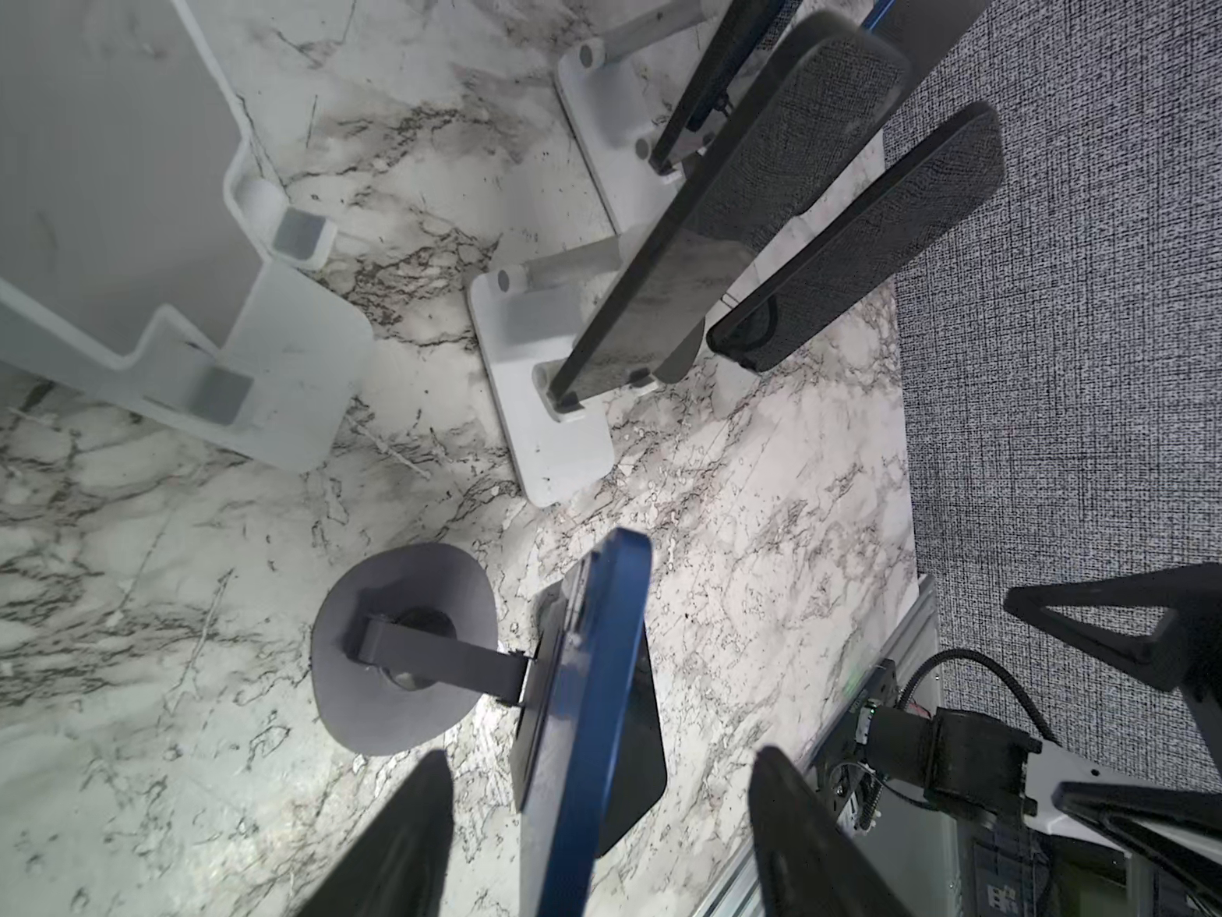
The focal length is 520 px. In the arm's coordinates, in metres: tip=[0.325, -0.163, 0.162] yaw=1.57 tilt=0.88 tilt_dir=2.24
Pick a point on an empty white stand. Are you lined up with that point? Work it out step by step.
Empty white stand: at (72, 203)
Going straight down, the gripper lands at: (322, 628)
Error right in the image ≈ -0.069 m
Error up in the image ≈ 0.097 m
Image right, in the arm's axes = (cos(yaw), sin(yaw)) = (cos(1.57), sin(1.57)) = (0.001, 1.000)
Image up, in the arm's axes = (-sin(yaw), cos(yaw)) = (-1.000, 0.001)
Move = error right × image right + error up × image up = -0.069 × (0.001, 1.000) + 0.097 × (-1.000, 0.001) = (-0.097, -0.069) m
New position = tip + move = (0.325, -0.163) + (-0.097, -0.069) = (0.228, -0.232) m
Length of the move = √((-0.097)² + (-0.069)²) = 0.119 m
Lined up (within 0.02 m)? 0.119 ≥ 0.02, so no
